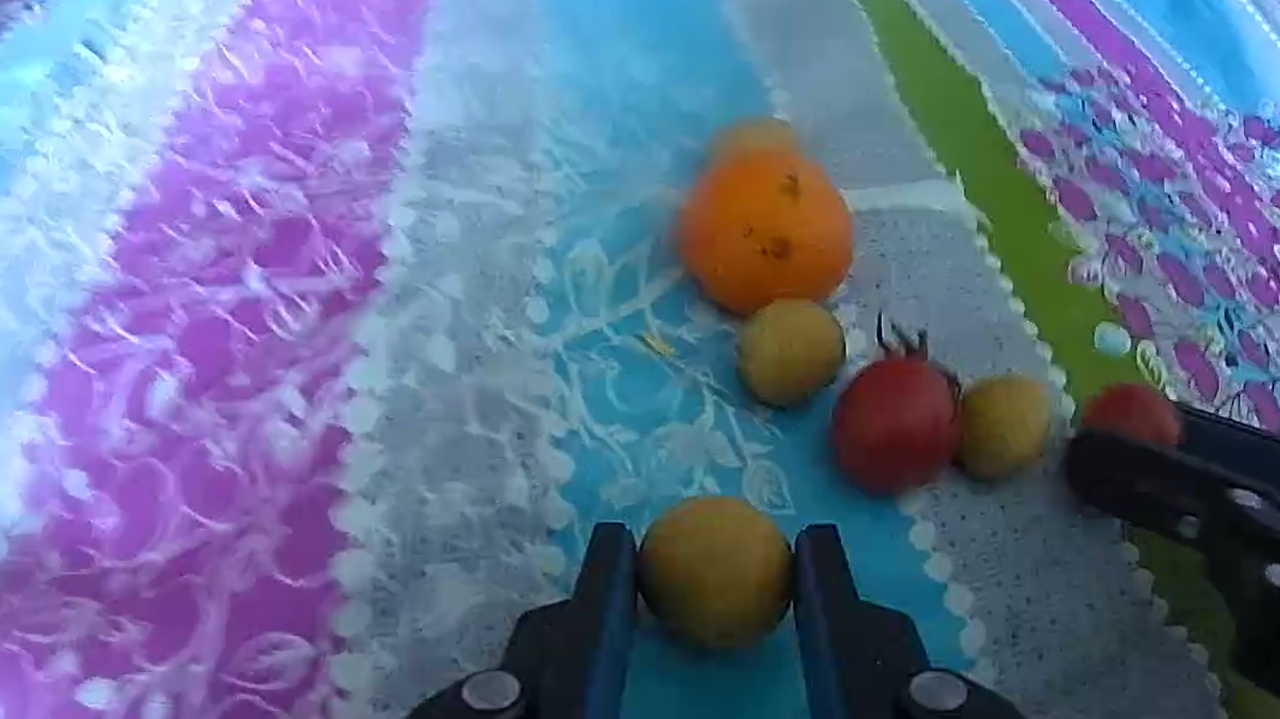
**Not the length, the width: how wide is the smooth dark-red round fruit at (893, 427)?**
roughly 2.7 cm

